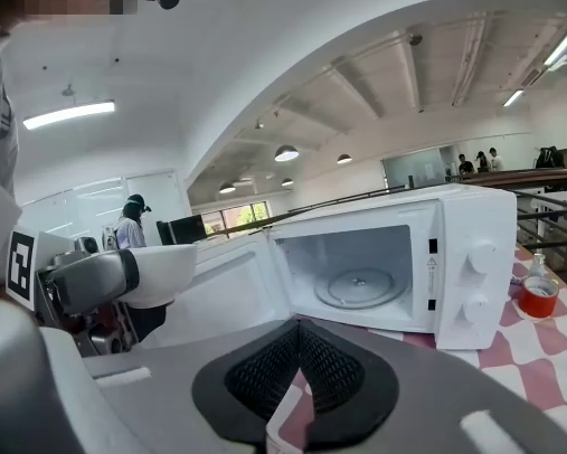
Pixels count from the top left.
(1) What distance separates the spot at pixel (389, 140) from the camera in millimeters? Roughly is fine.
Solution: ~4125 millimeters
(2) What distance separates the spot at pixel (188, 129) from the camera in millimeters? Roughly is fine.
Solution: ~2658 millimeters
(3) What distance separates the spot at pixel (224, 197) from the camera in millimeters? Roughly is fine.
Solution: ~5157 millimeters
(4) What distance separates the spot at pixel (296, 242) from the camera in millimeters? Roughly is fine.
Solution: ~461 millimeters
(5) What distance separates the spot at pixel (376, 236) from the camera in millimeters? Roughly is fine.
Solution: ~470 millimeters
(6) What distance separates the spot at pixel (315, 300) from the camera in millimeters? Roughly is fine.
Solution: ~398 millimeters
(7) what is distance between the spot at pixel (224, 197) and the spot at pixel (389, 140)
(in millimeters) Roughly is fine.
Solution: ~5305 millimeters
